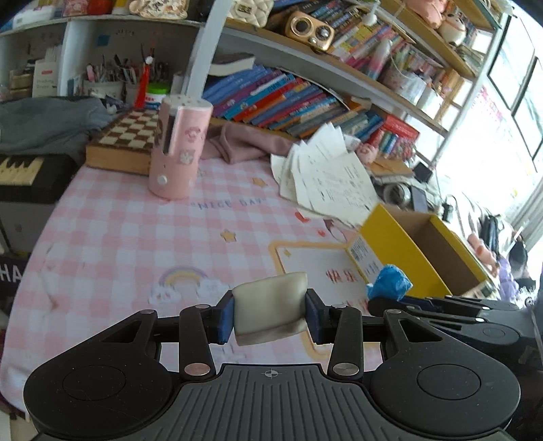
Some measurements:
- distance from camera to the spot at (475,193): 160.4 cm.
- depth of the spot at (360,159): 80.3 cm.
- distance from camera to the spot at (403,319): 8.6 cm.
